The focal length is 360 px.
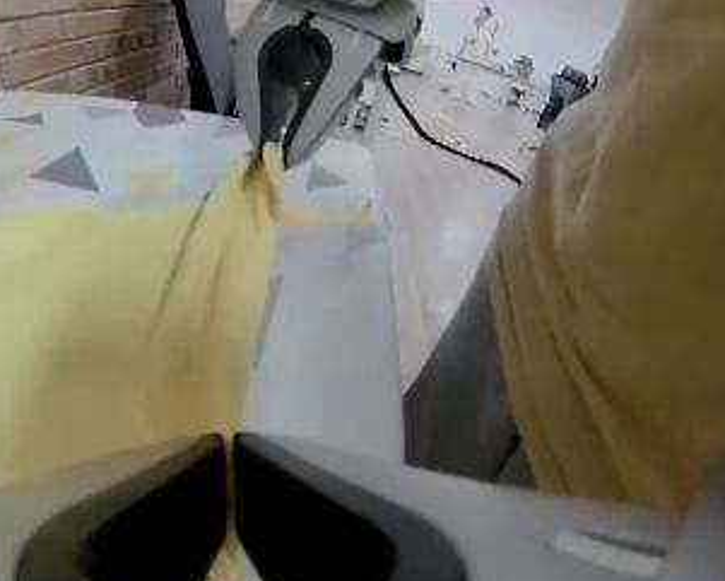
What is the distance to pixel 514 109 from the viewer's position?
489.1cm

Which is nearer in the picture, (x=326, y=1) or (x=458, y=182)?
(x=326, y=1)

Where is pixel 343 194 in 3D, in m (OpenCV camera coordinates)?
(-0.016, -0.096, 0.362)

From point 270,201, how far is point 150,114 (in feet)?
1.029

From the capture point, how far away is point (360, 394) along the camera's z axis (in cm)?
20.1

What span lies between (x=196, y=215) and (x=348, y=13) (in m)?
0.180

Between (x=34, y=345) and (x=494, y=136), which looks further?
(x=494, y=136)

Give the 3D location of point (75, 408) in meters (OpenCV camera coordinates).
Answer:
(-0.125, 0.059, 0.126)

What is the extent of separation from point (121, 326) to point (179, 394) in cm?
5.5

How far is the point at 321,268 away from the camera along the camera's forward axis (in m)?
0.265

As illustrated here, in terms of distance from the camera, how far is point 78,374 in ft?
0.451

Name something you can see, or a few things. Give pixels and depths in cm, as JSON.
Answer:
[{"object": "towel", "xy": [75, 336], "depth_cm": 15.0}]

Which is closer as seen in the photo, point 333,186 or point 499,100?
point 333,186

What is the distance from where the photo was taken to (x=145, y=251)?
21.2cm

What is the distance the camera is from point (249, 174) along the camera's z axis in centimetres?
23.1

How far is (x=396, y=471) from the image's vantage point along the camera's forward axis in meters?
0.091

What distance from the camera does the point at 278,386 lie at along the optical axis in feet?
0.601

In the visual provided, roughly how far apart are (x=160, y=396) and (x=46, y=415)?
0.182ft
